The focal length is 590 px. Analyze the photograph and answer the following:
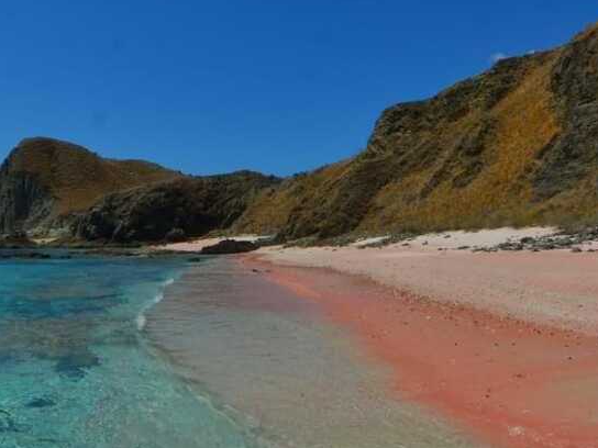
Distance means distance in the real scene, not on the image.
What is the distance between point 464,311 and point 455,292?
9.29 ft

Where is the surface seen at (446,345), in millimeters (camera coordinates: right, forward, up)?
(2769, 12241, -2322)

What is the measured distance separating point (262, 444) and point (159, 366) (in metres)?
4.73

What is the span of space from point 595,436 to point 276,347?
6.76 meters

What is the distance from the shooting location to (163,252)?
75521mm

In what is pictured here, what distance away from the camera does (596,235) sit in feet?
88.5

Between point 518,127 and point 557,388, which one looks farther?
point 518,127

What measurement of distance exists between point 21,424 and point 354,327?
28.3 ft

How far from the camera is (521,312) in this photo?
47.6 feet

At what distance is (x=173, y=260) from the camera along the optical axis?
5972cm

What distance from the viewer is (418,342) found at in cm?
1277

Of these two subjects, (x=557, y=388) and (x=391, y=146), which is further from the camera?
(x=391, y=146)

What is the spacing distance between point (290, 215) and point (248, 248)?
6673 mm

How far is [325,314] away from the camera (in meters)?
17.5

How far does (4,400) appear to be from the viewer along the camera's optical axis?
30.5 feet

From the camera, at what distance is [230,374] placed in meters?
10.8

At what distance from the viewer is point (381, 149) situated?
6628 cm

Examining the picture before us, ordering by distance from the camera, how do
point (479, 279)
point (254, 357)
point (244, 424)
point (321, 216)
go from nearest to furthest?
1. point (244, 424)
2. point (254, 357)
3. point (479, 279)
4. point (321, 216)

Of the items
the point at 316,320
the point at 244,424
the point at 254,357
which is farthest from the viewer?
the point at 316,320

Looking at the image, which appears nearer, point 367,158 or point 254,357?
point 254,357

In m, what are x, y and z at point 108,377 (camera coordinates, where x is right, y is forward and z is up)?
(-3.58, 10.81, -2.83)

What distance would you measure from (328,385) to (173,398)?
2.48 meters

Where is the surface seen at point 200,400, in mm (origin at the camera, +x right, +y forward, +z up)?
(-1583, 9297, -2727)
